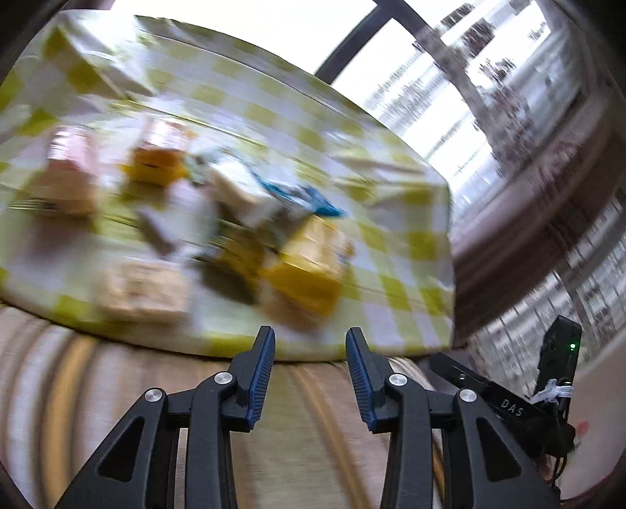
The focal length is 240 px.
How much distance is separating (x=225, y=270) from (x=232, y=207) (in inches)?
2.17

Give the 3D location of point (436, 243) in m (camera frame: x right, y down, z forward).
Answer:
(0.248, -0.051, 0.420)

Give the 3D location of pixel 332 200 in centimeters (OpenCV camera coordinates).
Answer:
(3.9, -11.6, 38.9)

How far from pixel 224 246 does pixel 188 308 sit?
0.05 metres

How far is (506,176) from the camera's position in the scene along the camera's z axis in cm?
87.3

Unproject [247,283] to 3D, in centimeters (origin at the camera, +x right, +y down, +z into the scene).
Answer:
(-4.6, 1.0, 18.0)

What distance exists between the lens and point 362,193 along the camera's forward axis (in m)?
0.44

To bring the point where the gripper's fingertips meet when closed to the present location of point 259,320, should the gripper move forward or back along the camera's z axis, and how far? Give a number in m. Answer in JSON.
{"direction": "forward", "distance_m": 0.048}

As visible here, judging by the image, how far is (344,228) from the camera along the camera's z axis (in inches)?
14.00

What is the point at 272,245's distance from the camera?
8.44 inches

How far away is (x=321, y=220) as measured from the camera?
0.25m

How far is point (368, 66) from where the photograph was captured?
0.55 meters

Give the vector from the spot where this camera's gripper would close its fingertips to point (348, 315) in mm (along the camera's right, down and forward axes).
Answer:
(41, 12, 112)

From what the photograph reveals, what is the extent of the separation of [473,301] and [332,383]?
165.5cm

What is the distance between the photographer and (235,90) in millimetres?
362

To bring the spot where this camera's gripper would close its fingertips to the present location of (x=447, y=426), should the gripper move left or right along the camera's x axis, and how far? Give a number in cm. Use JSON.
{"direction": "right", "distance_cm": 4.7}

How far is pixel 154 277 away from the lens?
0.427ft

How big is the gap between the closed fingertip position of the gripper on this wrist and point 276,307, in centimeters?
7.0

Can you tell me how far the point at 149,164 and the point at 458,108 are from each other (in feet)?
3.22

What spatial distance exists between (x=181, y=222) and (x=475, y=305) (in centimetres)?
174.9

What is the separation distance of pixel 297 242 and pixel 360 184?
0.960 ft

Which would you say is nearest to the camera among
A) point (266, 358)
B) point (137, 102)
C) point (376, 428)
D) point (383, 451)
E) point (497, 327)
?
point (376, 428)

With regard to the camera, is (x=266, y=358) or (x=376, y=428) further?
(x=266, y=358)

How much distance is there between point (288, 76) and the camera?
0.44 m

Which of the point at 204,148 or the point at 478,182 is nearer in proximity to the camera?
the point at 204,148

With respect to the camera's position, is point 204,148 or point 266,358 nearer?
point 266,358

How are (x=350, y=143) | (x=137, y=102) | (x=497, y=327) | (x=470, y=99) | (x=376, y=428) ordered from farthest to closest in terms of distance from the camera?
(x=497, y=327), (x=470, y=99), (x=350, y=143), (x=137, y=102), (x=376, y=428)
